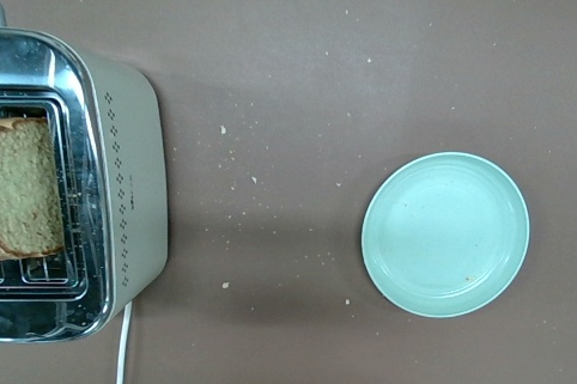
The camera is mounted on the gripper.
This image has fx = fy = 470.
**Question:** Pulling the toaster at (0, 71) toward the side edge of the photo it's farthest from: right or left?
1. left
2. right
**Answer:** 2

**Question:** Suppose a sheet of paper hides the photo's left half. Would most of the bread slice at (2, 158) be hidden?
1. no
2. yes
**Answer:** 2

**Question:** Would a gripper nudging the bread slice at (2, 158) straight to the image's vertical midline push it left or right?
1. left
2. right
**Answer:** 2

